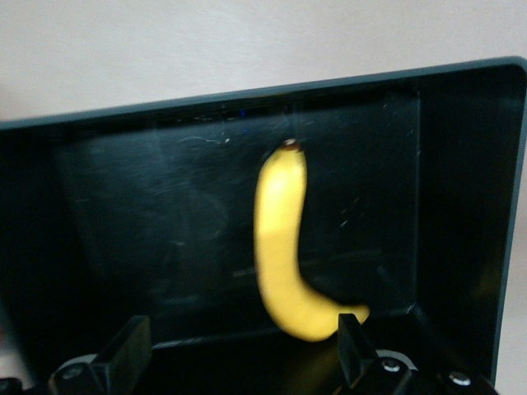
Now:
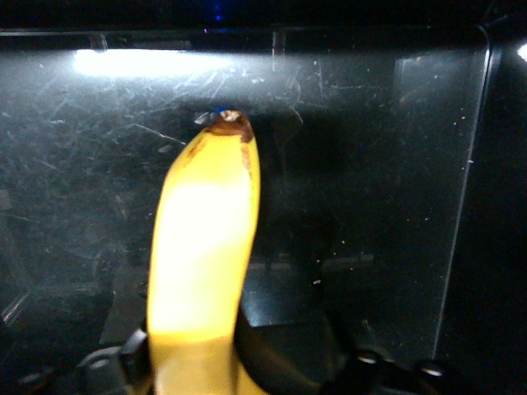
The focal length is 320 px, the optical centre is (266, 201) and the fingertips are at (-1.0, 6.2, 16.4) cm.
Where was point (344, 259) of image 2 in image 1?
[357, 210]
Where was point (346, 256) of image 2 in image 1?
[358, 208]
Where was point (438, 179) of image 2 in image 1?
[403, 162]
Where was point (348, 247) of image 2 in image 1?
[359, 202]
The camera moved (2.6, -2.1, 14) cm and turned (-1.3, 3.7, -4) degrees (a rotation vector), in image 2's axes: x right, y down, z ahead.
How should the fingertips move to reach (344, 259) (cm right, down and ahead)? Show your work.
Match in image 1: (357, 210)
Lens distortion: small
Corrected for the turn = (357, 210) rotated by (1.3, -3.7, 4) degrees = (334, 208)
Disparity in y = 208 − 259 = -51 px
Pixels from centre = 208 − 201 = 7 px
Depth = (focal length × move down − pixels from centre × move ahead) / disparity = (320 × (-2.1) − 7 × 14) / (-51) = (-672 − 98) / (-51) = -770 / (-51) = 15.1 cm
Right of the camera = (x − centre x) × depth / focal length = (344 − 266) × 15.1 / 320 = 3.7 cm
Down from the camera = (y − centre y) × depth / focal length = (259 − 201) × 15.1 / 320 = 2.7 cm
Offset = (right, down, depth) − fingertips = (3.7, 2.7, 15.1) − (-1.0, 6.2, 16.4) = (4.7, -3.5, -1.3) cm
Would the fingertips close on that exact spot? no
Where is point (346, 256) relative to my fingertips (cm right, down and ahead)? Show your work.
Match in image 1: (358, 208)
Lens distortion: small
Corrected for the turn = (358, 208) rotated by (1.3, -3.7, 4) degrees = (336, 206)
Disparity in y = 206 − 256 = -50 px
Pixels from centre = 206 − 201 = 5 px
Depth = (focal length × move down − pixels from centre × move ahead) / disparity = (320 × (-2.1) − 5 × 14) / (-50) = (-672 − 70) / (-50) = -742 / (-50) = 14.8 cm
Right of the camera = (x − centre x) × depth / focal length = (346 − 266) × 14.8 / 320 = 3.7 cm
Down from the camera = (y − centre y) × depth / focal length = (256 − 201) × 14.8 / 320 = 2.5 cm
Offset = (right, down, depth) − fingertips = (3.7, 2.5, 14.8) − (-1.0, 6.2, 16.4) = (4.7, -3.7, -1.6) cm
Would the fingertips close on that exact spot? no
